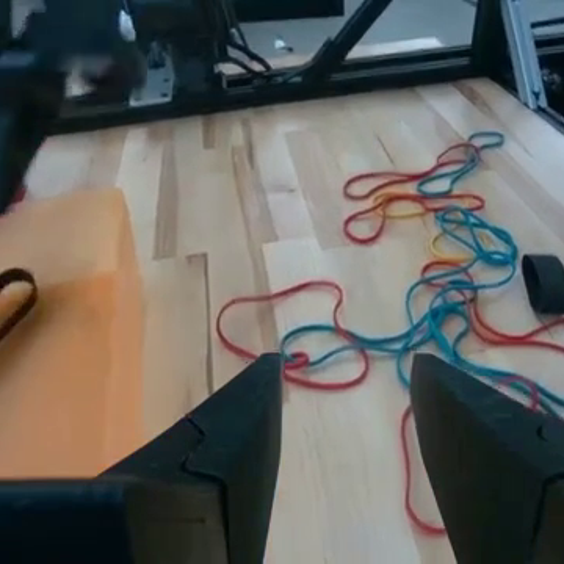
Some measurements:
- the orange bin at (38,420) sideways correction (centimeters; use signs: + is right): -16
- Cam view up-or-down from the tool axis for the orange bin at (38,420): down
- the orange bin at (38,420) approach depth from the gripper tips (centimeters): 15
